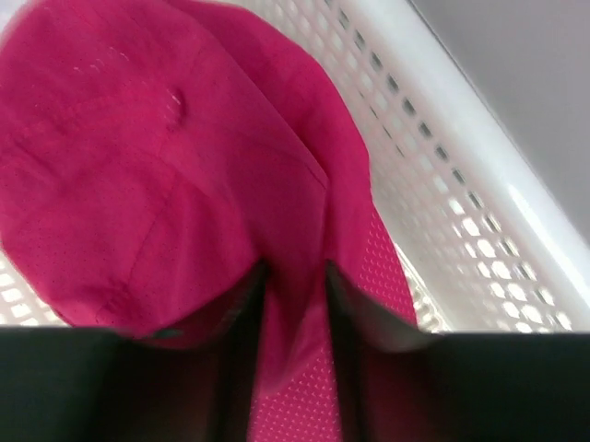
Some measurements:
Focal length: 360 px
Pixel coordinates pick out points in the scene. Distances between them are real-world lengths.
The straight-line distance between pixel column 336, row 128 and pixel column 560, row 229 is 9.7 centimeters.
The camera sees pixel column 542, row 234 at a depth of 11.9 centimeters.
Ranking pixel column 560, row 229 and pixel column 252, row 185 by depth, the farther comes out as pixel column 252, row 185.
Pixel column 316, row 189 sits 15.8 centimeters from the camera.
